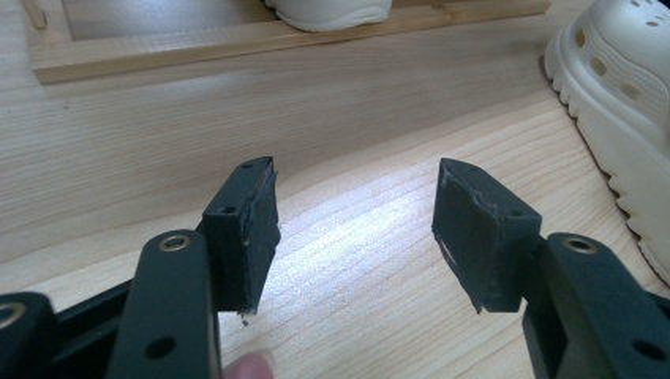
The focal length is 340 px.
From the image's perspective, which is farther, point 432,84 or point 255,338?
point 432,84

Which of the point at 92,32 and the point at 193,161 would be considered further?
the point at 92,32

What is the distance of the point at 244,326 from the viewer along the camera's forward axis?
0.133m

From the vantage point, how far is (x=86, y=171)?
156 mm

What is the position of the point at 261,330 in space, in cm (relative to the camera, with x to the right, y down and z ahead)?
(-2.9, 5.5, 13.3)

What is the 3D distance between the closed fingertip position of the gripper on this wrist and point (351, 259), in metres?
0.056

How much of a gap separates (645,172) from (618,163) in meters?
0.019

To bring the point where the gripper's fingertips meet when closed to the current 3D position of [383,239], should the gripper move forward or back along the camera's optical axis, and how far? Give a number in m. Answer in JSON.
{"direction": "forward", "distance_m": 0.057}

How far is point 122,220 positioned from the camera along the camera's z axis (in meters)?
0.147

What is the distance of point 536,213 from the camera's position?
0.249ft

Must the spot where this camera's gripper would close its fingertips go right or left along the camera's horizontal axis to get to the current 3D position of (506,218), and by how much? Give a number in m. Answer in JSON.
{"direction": "right", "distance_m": 0.028}

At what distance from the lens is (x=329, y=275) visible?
15.2 centimetres

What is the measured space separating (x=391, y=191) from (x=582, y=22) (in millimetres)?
241

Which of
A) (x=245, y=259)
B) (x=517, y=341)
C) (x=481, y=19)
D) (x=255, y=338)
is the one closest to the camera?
(x=245, y=259)

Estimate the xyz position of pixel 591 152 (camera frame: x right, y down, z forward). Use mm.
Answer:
(187, -27, 248)

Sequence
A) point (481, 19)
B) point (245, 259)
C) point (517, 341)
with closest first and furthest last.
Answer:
point (245, 259) < point (517, 341) < point (481, 19)

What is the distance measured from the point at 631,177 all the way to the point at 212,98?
10.41 inches

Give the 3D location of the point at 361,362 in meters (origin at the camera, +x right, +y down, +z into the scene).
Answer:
(0.010, 0.068, 0.134)

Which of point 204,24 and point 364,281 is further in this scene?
point 204,24

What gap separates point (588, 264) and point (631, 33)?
0.266m

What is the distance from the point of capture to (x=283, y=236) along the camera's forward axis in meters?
0.158

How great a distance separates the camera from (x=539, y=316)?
0.072 m

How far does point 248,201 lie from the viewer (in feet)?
0.273

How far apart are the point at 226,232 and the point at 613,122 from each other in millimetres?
263

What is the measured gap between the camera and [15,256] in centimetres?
13.0

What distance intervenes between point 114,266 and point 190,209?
3.7cm

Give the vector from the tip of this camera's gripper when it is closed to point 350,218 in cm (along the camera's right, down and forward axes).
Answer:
(-0.2, 1.2, 6.0)
